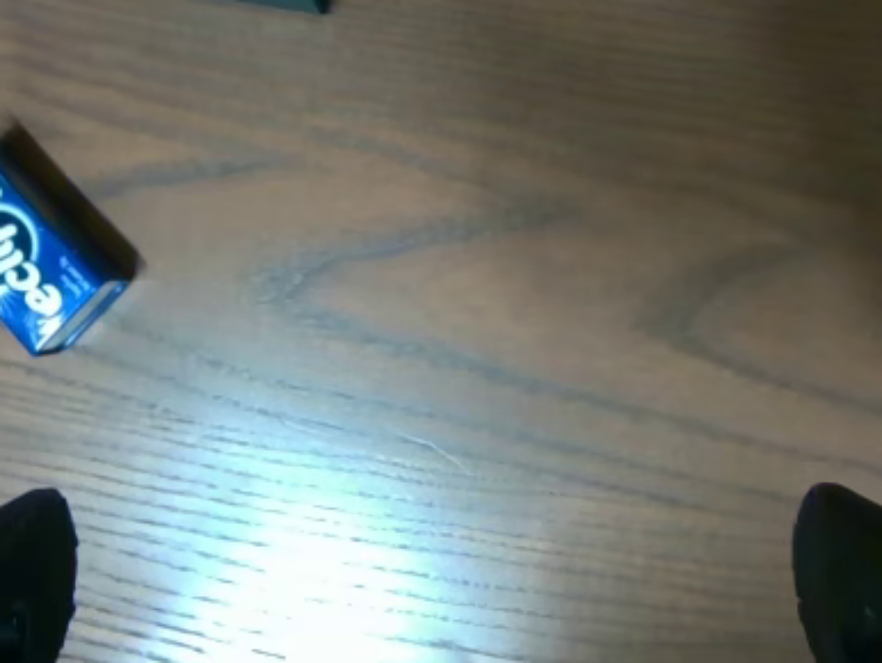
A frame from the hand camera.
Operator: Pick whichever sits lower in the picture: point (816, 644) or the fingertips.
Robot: Point (816, 644) is lower in the picture.
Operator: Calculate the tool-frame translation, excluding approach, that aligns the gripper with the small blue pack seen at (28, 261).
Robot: Go 0.136 metres to the left and 0.030 metres down.
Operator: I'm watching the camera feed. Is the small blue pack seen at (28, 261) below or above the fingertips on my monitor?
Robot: The small blue pack seen at (28, 261) appears above the fingertips in the photo.
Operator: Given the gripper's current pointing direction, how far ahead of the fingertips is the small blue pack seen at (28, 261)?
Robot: About 0.157 metres along the axis.
